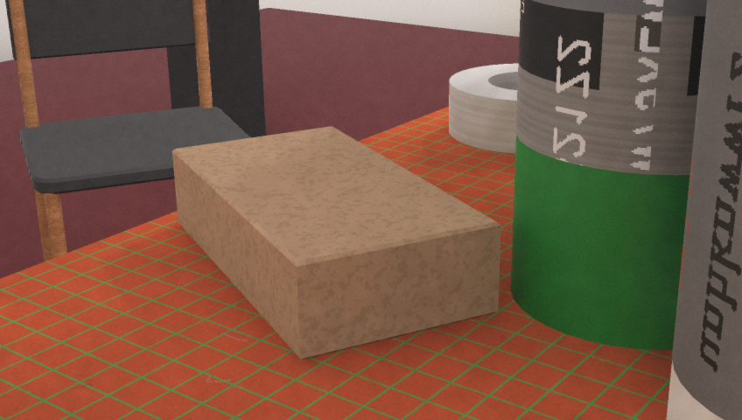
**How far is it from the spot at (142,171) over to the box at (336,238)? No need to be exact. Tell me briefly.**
Estimated: 174 centimetres.

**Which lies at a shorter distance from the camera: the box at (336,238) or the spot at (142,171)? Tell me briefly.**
Going with the box at (336,238).

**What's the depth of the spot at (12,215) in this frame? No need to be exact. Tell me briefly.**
Roughly 301 centimetres from the viewpoint.

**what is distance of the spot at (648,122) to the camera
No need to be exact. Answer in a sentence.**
I'd estimate 21 centimetres.

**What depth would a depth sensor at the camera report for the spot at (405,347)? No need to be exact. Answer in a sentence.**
Its depth is about 23 centimetres.

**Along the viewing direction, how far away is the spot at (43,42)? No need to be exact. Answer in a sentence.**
It's about 216 centimetres away.

